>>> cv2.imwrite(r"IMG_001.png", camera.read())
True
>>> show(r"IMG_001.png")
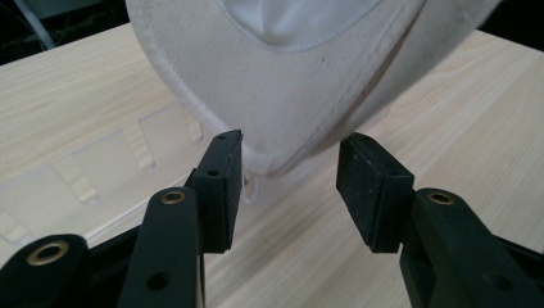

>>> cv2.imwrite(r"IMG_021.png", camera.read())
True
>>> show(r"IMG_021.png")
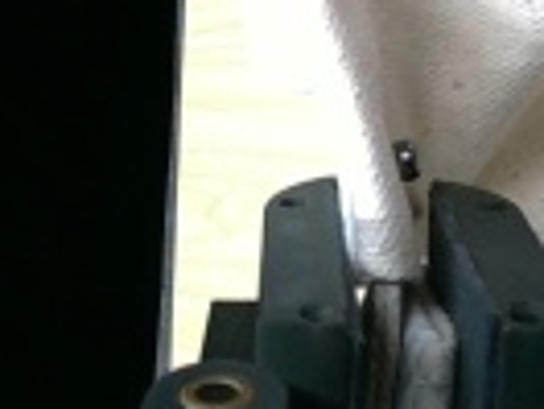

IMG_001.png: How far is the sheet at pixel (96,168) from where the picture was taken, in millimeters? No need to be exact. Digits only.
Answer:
167
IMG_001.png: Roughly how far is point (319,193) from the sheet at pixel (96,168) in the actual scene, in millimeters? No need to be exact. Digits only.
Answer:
151
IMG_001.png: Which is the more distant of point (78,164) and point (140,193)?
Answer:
point (140,193)
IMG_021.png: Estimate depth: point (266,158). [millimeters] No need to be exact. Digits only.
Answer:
589
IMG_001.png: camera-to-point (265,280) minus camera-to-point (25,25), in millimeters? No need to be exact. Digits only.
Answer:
-1002
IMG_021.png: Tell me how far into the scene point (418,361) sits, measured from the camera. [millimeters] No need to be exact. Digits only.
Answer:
88
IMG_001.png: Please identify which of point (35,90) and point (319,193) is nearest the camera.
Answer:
point (319,193)
